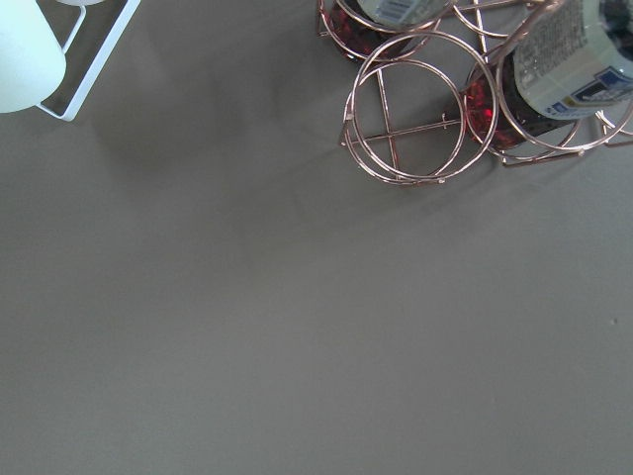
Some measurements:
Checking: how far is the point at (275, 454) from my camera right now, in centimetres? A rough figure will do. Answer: about 40 centimetres
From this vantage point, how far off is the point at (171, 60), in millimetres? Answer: about 378 millimetres
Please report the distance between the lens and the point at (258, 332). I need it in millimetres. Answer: about 393 millimetres
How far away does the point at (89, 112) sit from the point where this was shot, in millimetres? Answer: about 379 millimetres
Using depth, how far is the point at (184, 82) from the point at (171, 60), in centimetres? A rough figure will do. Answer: about 2 centimetres
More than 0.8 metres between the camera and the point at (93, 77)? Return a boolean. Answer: false
